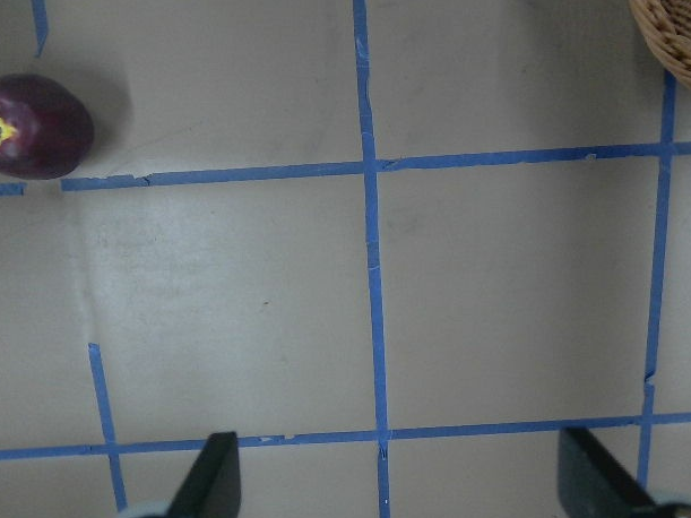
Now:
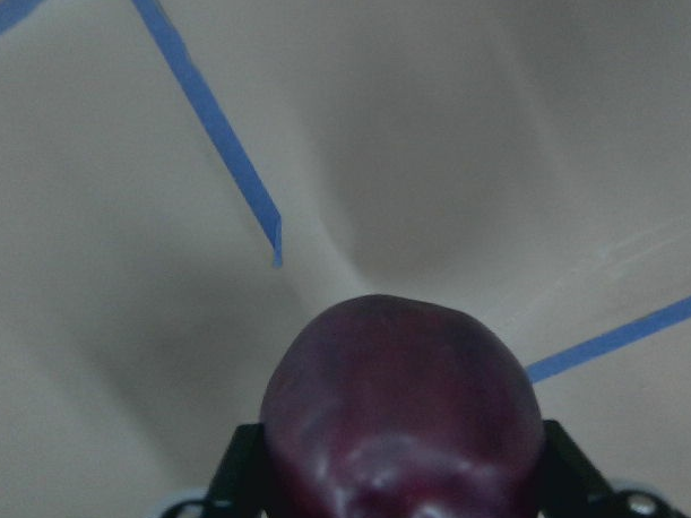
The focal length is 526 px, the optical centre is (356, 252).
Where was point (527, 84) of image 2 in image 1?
[193, 18]
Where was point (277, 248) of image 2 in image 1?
[41, 47]
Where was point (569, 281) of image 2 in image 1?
[188, 132]
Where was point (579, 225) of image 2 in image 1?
[200, 103]
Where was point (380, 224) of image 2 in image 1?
[99, 58]
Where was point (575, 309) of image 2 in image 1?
[186, 150]
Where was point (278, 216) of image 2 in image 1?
[47, 29]
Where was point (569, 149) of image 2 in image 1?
[205, 60]
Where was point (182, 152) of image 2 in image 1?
out of view
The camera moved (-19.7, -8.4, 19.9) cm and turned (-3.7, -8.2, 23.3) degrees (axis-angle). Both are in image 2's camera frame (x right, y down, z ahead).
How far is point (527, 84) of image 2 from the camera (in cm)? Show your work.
In image 1: (193, 18)
Lens distortion: small
With the camera's turn undone = (193, 18) rotated by (3.7, 8.2, -23.3) degrees = (184, 57)
Parallax in x = 184 − 527 = -343 px
Pixels from centre = 184 − 356 = -172 px
Depth = (focal length × move right − pixels from centre × move ahead) / parallax = (526 × (-19.7) − (-172) × 19.9) / (-343) = (-10362.2 − (-3422.8)) / (-343) = -6939.4 / (-343) = 20.2 cm
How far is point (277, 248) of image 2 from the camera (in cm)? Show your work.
In image 1: (41, 47)
Lens distortion: small
With the camera's turn undone = (41, 47) rotated by (3.7, 8.2, -23.3) degrees = (73, 146)
Parallax in x = 73 − 277 = -204 px
Pixels from centre = 73 − 356 = -283 px
Depth = (focal length × move right − pixels from centre × move ahead) / parallax = (526 × (-19.7) − (-283) × 19.9) / (-204) = (-10362.2 − (-5631.7)) / (-204) = -4730.5 / (-204) = 23.2 cm
